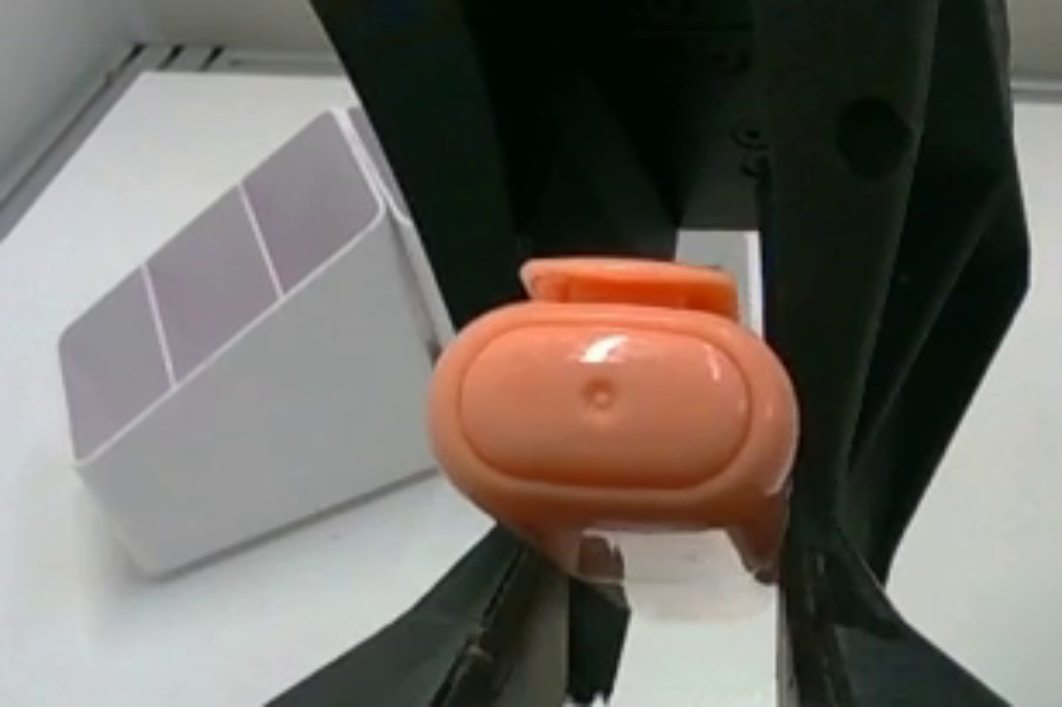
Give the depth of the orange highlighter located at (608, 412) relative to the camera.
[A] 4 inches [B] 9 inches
A
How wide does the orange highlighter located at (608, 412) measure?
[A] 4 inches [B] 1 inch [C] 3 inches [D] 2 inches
B
